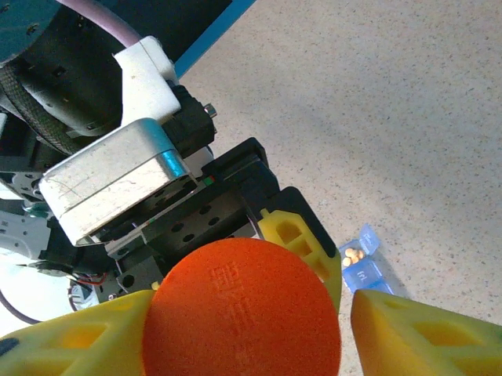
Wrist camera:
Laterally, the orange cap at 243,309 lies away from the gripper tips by 0.3 cm to the left.
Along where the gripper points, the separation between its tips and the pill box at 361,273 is 21.1 cm.
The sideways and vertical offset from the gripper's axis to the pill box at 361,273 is 12.6 cm to the right and 17.3 cm down.
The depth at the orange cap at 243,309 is 7.5 cm.
